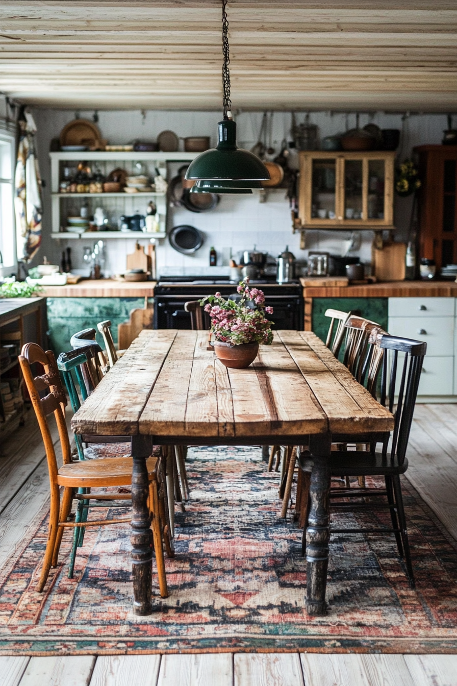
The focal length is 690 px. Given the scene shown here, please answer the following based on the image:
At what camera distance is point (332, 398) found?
2.82 m

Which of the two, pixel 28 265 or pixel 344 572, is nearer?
pixel 344 572

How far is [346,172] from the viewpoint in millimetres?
6230

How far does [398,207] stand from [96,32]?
3.77 m

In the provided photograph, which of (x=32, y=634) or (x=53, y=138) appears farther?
(x=53, y=138)

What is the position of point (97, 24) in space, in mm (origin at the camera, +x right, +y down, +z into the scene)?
(-689, -1674, 3627)

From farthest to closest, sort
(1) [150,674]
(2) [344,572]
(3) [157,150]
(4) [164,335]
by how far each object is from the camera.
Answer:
(3) [157,150] > (4) [164,335] > (2) [344,572] > (1) [150,674]

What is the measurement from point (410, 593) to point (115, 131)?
202 inches

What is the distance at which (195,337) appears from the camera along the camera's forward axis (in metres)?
4.45

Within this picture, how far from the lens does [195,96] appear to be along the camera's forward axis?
5.81 m

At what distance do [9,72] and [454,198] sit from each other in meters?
4.00

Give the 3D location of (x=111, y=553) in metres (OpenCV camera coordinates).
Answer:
(-0.53, 0.96, 3.16)

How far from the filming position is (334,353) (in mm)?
4004

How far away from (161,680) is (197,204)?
4.98 metres

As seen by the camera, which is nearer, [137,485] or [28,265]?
[137,485]

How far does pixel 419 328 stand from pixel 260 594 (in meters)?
3.68

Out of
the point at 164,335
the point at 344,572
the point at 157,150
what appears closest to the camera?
the point at 344,572

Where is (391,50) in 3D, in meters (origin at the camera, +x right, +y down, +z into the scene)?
(0.98, -1.75, 4.13)

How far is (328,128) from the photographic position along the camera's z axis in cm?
655

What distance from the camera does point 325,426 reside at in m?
2.51

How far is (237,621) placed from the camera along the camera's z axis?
2.59m

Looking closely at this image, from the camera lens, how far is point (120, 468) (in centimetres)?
288

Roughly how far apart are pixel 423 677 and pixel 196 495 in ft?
5.93
